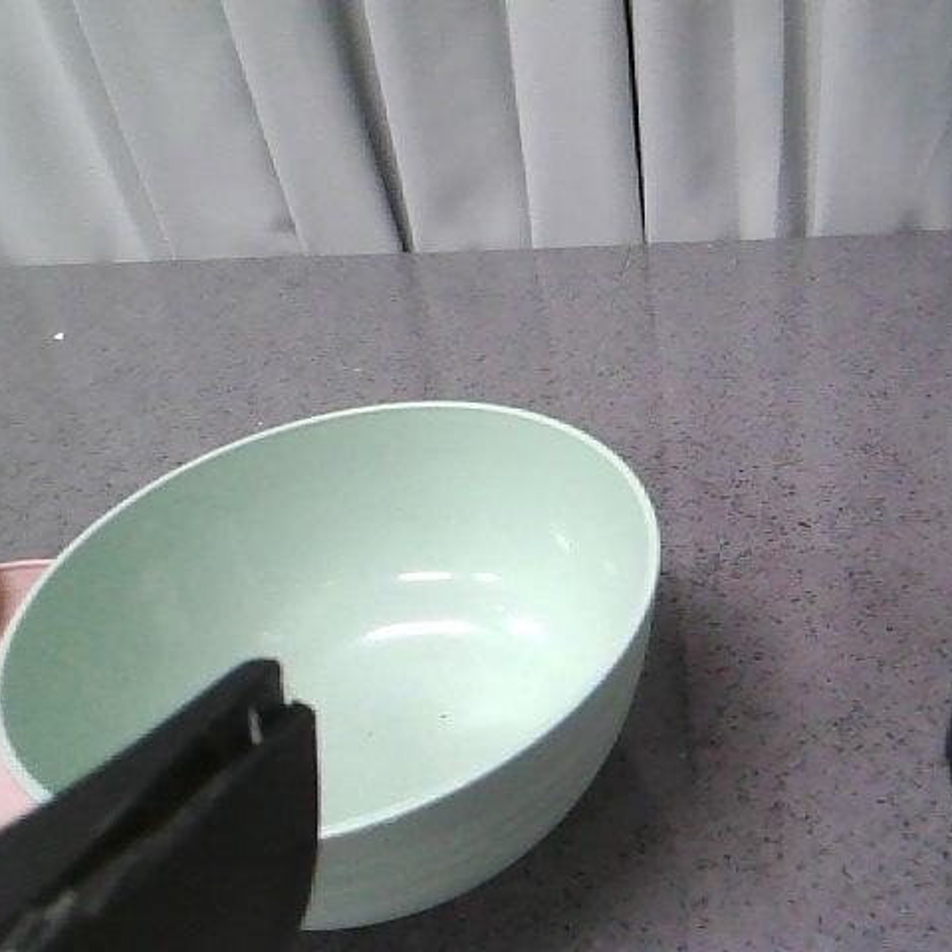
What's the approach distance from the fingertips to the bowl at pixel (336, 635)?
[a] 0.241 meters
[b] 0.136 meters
a
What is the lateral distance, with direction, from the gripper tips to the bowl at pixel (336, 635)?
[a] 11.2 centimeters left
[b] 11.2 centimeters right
a
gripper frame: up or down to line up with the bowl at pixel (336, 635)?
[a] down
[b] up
a
